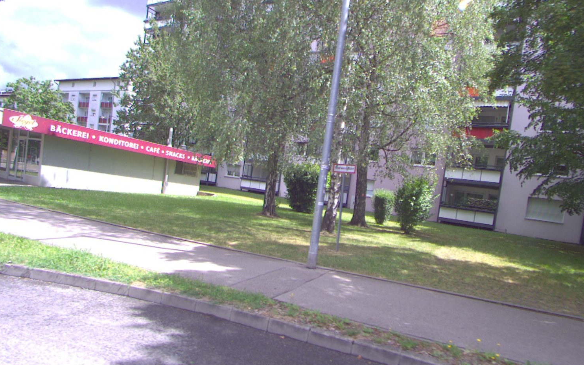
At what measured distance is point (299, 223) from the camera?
15.9 meters

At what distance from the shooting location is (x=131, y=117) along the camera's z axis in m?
34.8

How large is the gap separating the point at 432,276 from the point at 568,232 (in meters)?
21.5

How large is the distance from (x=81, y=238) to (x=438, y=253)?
31.4 feet

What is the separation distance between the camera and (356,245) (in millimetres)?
11096

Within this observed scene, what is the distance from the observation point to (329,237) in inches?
477

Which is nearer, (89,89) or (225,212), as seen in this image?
(225,212)

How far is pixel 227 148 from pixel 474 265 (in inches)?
281

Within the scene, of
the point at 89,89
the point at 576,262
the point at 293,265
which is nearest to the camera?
the point at 293,265

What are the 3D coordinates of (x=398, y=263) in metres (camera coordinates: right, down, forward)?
(2.44, 1.80, 8.75)

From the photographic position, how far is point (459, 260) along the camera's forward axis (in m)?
10.8

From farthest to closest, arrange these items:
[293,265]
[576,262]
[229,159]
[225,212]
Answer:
[225,212] → [576,262] → [229,159] → [293,265]

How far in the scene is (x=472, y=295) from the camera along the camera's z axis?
6.41 m

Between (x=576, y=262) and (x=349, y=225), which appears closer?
(x=576, y=262)

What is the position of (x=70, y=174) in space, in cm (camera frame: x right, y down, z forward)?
(-1214, -37, 2178)

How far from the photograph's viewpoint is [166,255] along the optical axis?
7191 millimetres

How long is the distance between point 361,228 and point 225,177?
2792 cm

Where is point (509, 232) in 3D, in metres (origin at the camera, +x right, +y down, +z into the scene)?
(14.64, 3.25, 25.40)

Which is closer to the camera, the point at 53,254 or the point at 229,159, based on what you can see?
the point at 53,254

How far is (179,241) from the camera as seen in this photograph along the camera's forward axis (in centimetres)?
871

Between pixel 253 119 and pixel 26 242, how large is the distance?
557 cm

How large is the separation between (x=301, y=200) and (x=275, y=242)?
41.6 ft

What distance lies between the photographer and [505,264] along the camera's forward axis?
10715 millimetres
